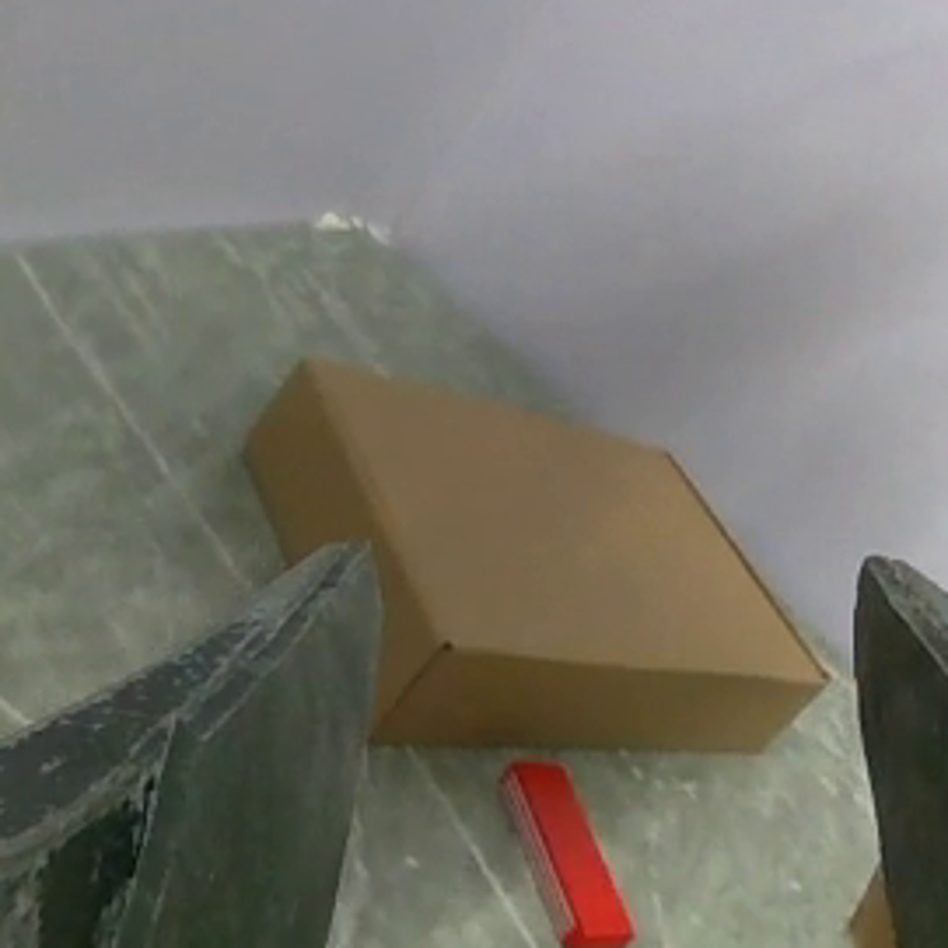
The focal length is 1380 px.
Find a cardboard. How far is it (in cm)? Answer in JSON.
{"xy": [571, 599], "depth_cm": 62.3}
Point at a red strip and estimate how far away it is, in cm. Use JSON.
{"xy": [596, 925], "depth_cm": 53.8}
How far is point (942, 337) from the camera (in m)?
0.901
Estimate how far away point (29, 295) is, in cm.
66.2
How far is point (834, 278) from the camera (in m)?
0.920
